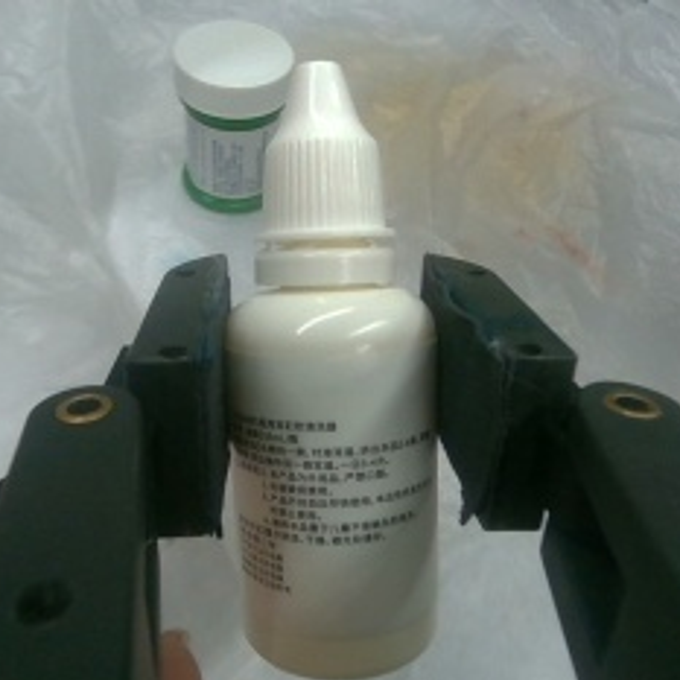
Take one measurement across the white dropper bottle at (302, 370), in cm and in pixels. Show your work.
Physical size ~ 2.6 cm
Edges: (229, 370), (433, 370)
Size in the image = 433 - 229 = 204 px
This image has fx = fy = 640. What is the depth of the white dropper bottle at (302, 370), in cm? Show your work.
Depth = focal length * physical size / size in the image = 640 * 2.6 / 204 = 8.2 cm
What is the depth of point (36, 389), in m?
0.190
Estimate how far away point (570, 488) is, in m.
0.065
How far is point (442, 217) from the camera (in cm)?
24.3
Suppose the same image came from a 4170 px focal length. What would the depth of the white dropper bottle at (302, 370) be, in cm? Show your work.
Depth = focal length * physical size / size in the image = 4170 * 2.6 / 204 = 53.1 cm
